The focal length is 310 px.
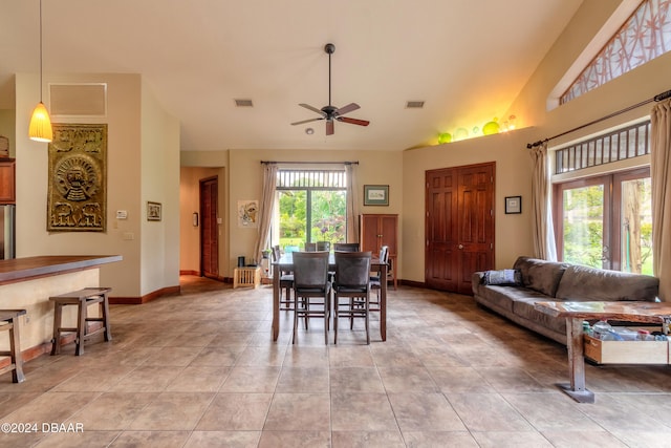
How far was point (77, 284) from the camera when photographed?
11.4ft

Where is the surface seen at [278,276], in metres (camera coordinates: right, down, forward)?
(-0.66, 0.60, 3.54)

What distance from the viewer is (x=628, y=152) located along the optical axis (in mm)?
3484

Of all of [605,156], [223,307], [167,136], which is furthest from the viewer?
[167,136]

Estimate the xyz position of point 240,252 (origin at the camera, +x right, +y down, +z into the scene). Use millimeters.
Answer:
(-2095, 625, 6812)

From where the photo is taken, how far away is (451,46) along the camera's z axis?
446 centimetres

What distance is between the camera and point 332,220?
22.7ft

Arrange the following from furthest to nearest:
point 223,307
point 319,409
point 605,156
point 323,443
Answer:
point 223,307 → point 605,156 → point 319,409 → point 323,443

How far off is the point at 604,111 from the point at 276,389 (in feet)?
15.5

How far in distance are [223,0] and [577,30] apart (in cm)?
463

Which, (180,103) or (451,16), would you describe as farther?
(180,103)

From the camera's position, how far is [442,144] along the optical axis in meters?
6.13

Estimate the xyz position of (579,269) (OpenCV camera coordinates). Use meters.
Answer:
(3.01, 0.56, 3.81)

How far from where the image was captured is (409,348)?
10.7 feet

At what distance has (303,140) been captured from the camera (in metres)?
6.58

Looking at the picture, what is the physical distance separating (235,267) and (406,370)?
4.95 meters

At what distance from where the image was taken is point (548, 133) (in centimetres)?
469

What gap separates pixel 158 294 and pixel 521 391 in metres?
5.54

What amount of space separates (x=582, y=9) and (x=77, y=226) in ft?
25.9

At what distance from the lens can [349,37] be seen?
425 cm

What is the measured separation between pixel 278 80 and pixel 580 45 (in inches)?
168

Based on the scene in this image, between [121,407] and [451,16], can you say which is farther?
[451,16]
